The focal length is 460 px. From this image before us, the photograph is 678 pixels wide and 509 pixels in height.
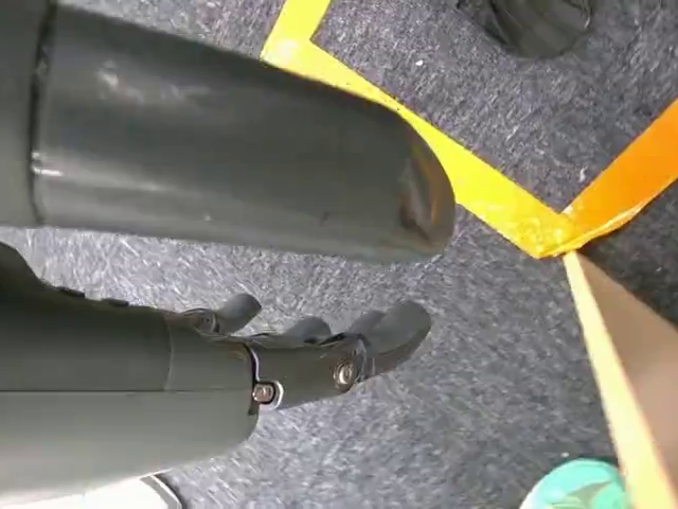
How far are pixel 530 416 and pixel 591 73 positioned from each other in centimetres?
45.8

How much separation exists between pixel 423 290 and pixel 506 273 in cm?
11.7

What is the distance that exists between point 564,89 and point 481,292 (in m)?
0.275

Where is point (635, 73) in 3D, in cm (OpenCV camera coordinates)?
(33.3, -20.4, 54.1)

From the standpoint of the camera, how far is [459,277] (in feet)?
2.181

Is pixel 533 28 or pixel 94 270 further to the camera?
pixel 94 270

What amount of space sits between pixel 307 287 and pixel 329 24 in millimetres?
394

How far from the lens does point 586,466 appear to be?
2.107 ft

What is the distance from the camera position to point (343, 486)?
0.822 m

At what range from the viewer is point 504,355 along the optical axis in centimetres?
66.8

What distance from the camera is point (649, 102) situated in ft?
1.780

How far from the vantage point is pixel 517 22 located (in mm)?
551

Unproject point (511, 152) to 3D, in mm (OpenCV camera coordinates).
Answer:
(219, -131, 603)

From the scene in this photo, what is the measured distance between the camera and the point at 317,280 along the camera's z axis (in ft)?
2.447

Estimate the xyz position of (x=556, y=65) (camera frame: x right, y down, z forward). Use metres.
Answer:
(0.257, -0.224, 0.562)

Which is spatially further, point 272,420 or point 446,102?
point 272,420

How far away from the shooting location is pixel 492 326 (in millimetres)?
665

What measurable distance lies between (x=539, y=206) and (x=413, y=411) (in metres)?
0.367

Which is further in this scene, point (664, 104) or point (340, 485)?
point (340, 485)

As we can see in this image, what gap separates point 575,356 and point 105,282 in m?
0.835

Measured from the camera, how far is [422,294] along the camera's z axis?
691mm
